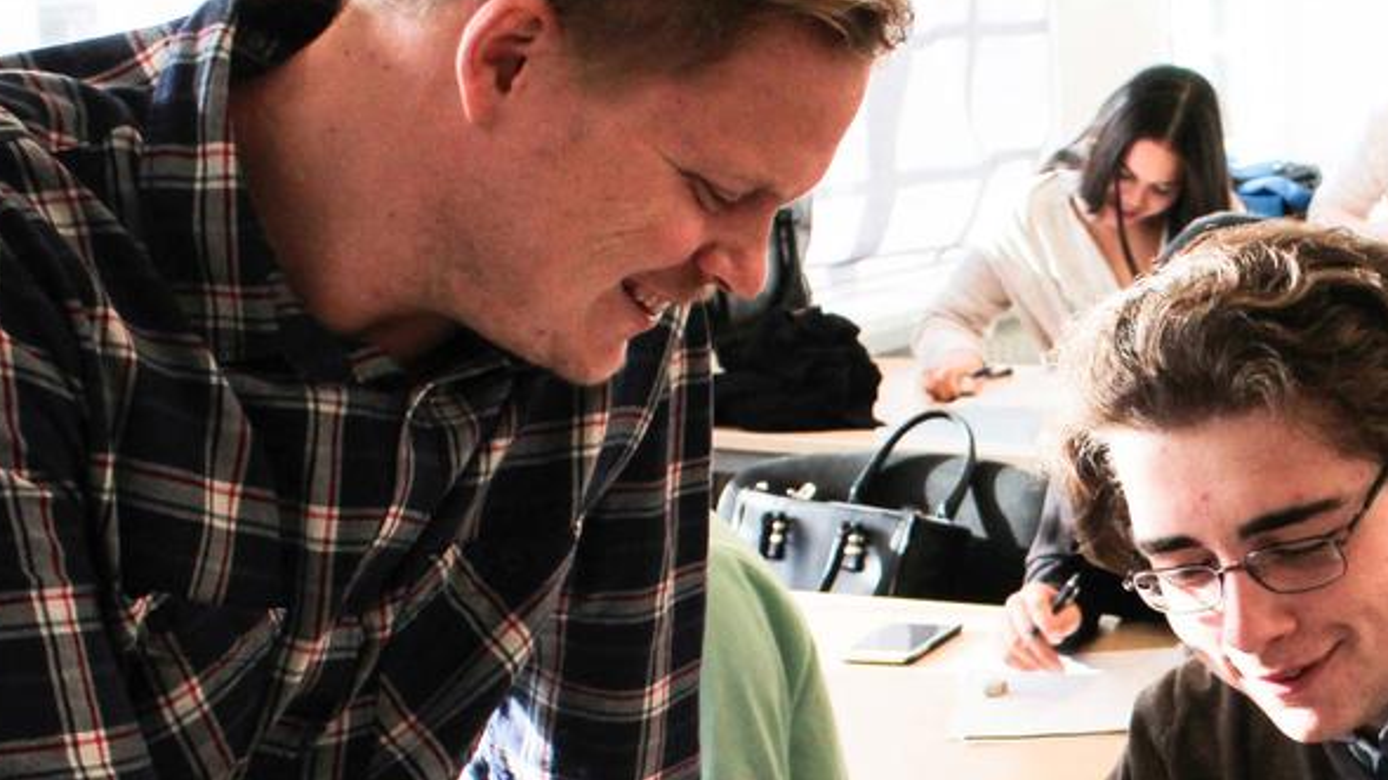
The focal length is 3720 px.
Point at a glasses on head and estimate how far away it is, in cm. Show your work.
Pixel: (1254, 566)
Edge pixels: (1141, 599), (1375, 503)
Size in the image = sqrt((1375 - 1141)^2 + (599 - 503)^2) = 253 px
Actual size: about 12.4 cm
Distance from the camera = focal length * actual size / size in the image = 3720 * 12.4 / 253 = 182.3 cm
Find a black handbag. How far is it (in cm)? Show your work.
Pixel: (891, 519)
Edge pixels: (722, 514), (1035, 524)
Size in the image = sqrt((1035 - 722)^2 + (524 - 514)^2) = 313 px
Actual size: about 28.3 cm
Distance from the camera = focal length * actual size / size in the image = 3720 * 28.3 / 313 = 336.3 cm
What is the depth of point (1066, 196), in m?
4.603
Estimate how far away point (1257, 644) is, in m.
1.833
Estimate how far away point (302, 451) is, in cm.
146.6
